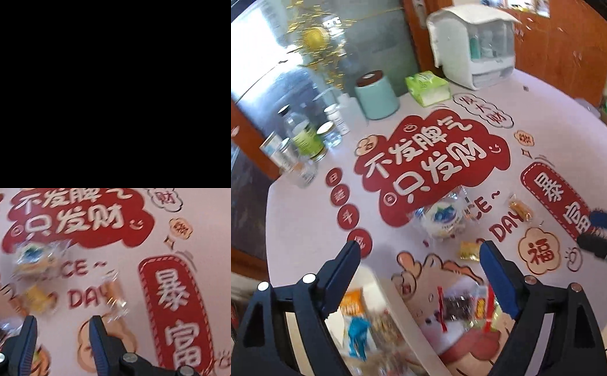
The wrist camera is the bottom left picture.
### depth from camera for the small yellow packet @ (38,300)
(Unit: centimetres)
26.7 centimetres.

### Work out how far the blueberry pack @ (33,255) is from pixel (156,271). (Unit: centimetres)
19.8 centimetres.

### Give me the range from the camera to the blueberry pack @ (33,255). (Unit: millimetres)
280 millimetres.

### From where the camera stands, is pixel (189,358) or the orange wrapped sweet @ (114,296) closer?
Pixel (189,358).

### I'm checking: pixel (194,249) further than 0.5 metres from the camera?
No.

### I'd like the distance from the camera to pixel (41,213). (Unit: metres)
0.385 metres.

